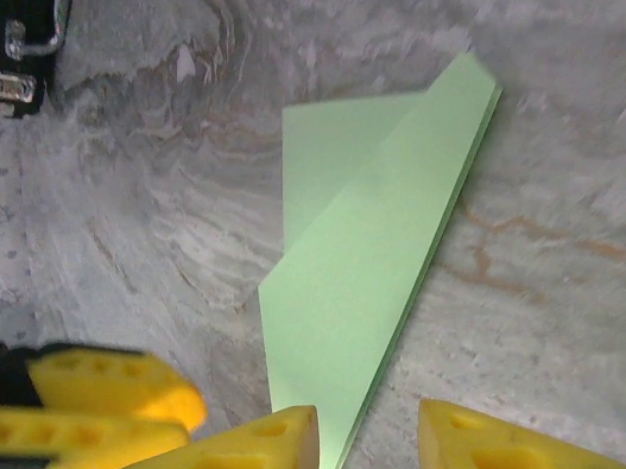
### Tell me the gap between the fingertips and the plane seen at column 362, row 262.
2.6 inches

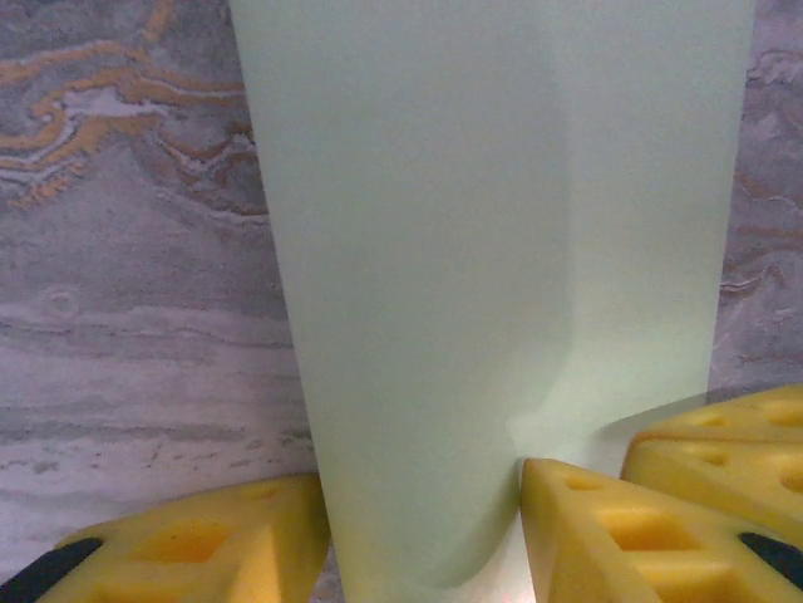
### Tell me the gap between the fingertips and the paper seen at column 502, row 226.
2.0 inches

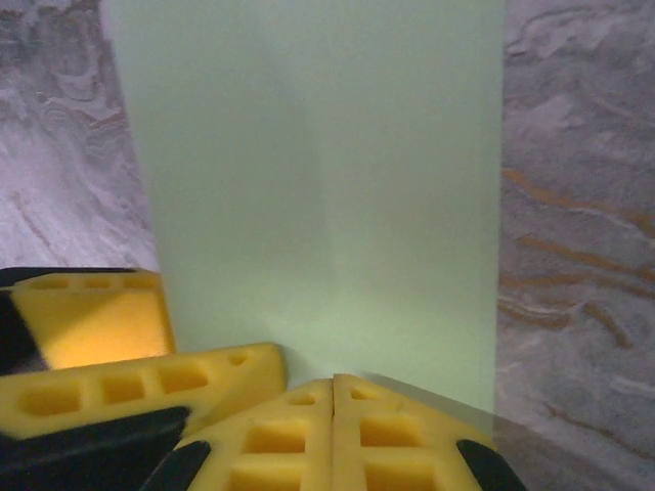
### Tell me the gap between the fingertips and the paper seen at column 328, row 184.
1.9 inches

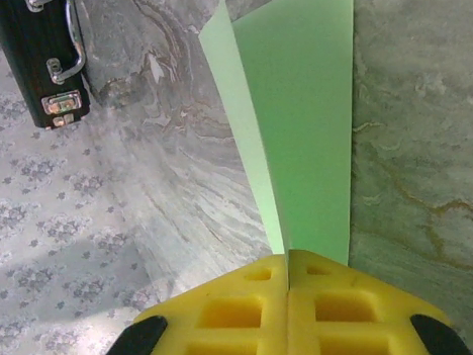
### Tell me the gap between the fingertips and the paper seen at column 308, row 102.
1.8 inches

